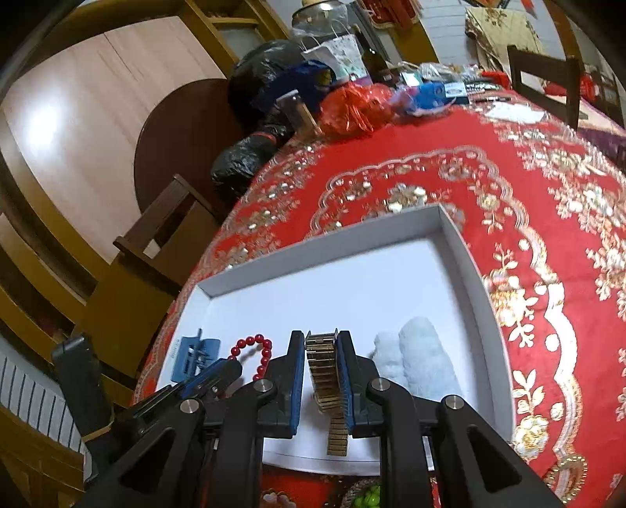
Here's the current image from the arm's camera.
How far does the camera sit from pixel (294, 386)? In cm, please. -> 7.8 cm
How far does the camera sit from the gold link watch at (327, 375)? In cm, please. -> 12.2 cm
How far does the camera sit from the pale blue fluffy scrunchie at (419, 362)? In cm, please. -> 12.5 cm
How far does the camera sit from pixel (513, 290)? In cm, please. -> 14.8 cm
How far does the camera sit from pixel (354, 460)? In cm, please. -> 13.1 cm
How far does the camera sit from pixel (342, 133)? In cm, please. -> 53.5 cm
